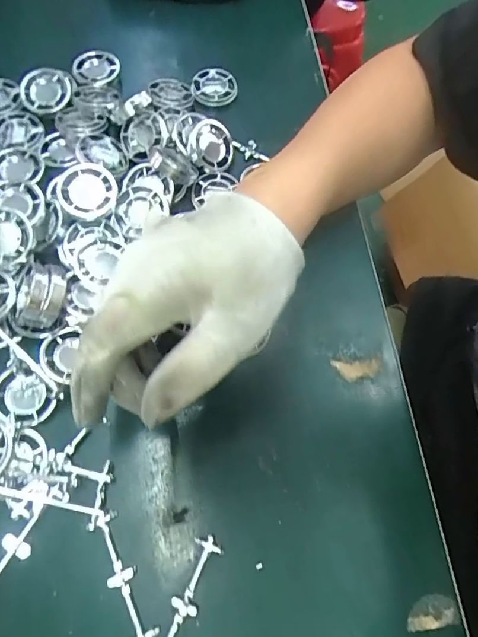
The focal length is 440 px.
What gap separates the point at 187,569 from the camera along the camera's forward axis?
248 millimetres

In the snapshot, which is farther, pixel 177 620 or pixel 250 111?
pixel 250 111

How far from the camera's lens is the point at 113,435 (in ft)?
0.890

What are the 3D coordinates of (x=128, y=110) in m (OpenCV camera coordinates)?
(-0.086, -0.163, 0.344)

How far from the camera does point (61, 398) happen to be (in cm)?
26.7

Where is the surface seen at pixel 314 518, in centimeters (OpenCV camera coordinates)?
(4.5, 12.0, 26.4)

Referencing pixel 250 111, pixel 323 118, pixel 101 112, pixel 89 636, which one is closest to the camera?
pixel 89 636

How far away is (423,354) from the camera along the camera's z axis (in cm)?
39.4

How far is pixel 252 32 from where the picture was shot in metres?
0.501

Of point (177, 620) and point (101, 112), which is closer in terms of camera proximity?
point (177, 620)

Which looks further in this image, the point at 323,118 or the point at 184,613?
the point at 323,118

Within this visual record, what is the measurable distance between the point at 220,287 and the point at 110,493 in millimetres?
150

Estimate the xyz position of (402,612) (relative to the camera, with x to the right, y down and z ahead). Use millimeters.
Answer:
(94, 168, 251)

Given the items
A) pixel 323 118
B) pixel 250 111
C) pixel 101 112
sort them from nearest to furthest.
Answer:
pixel 323 118 → pixel 101 112 → pixel 250 111

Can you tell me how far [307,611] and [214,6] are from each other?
524 mm

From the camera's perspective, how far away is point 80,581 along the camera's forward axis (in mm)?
244

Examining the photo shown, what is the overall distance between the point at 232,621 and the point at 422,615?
4.30 inches

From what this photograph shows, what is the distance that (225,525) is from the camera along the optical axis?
0.850ft

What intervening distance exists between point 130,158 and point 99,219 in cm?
7.5

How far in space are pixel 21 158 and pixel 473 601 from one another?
46.9 cm

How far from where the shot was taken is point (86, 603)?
0.788ft

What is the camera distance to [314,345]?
1.015 ft

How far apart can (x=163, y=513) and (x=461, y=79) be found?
34.9 cm
